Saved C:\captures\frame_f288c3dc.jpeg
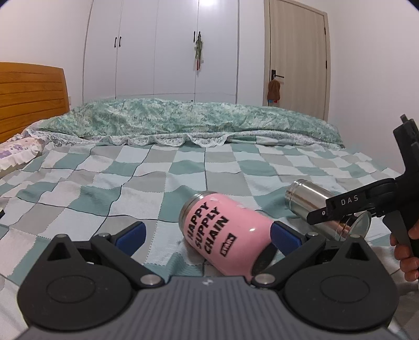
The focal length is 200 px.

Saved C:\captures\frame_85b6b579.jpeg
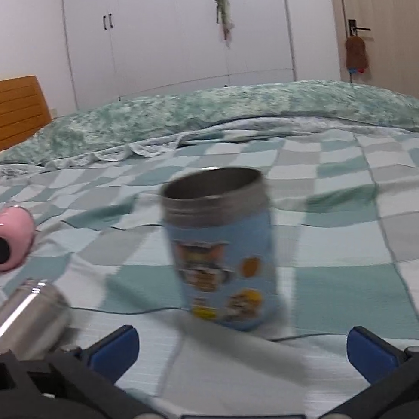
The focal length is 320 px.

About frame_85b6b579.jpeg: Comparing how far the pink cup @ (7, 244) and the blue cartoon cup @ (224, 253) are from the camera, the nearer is the blue cartoon cup.
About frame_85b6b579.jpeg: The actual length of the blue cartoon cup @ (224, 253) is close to 5.0 inches.
